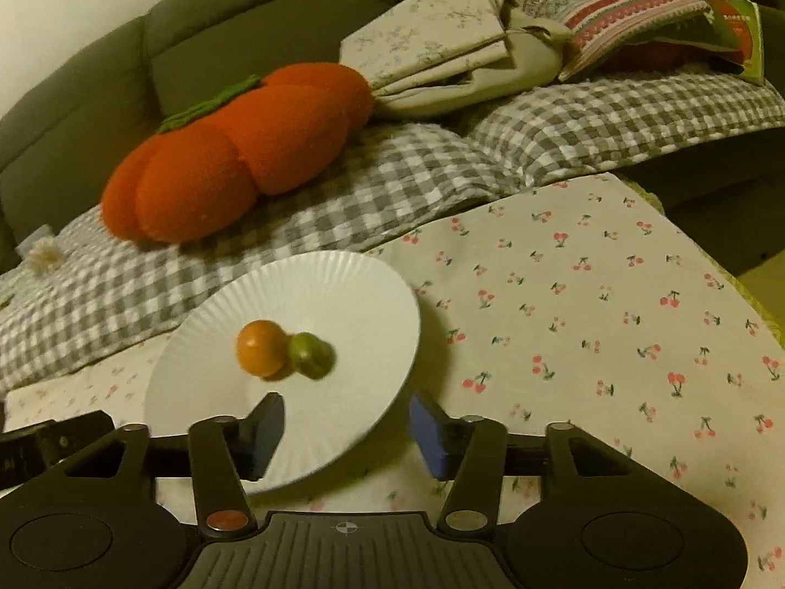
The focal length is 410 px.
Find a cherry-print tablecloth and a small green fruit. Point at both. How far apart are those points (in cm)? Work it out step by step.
Cherry-print tablecloth: at (594, 308), depth: about 24.3 cm
Small green fruit: at (312, 356), depth: about 27.8 cm
Difference in the image plane: about 19.5 cm
Depth difference = 27.8 - 24.3 = 3.5 cm
Distance = sqrt(difference in the image plane^2 + depth difference^2) = sqrt(19.5^2 + 3.5^2) = 19.8 cm
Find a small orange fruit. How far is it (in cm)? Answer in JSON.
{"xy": [261, 347], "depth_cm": 28.3}
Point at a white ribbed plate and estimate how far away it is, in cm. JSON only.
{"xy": [348, 281], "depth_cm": 31.1}
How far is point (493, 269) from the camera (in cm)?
30.9
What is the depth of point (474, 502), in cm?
6.2
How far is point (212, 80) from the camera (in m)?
0.74
